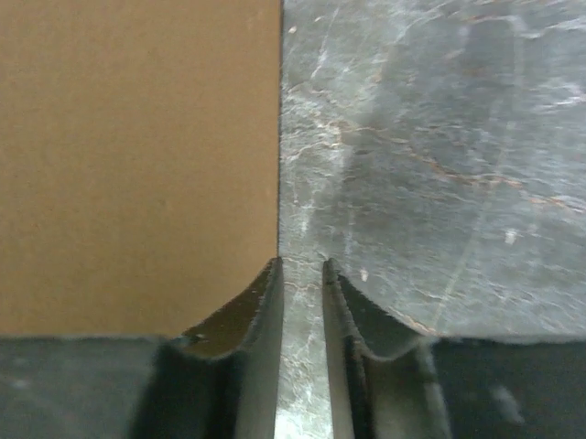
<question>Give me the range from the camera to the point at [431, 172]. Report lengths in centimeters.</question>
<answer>Around 14.8 centimeters.</answer>
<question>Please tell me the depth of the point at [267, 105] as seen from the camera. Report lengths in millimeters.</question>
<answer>I'd say 172 millimeters.</answer>
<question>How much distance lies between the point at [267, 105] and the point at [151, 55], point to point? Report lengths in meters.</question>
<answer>It's about 0.053 meters.</answer>
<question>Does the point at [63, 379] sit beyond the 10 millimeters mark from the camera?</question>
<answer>Yes</answer>
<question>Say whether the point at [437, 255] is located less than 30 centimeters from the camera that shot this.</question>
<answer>Yes</answer>
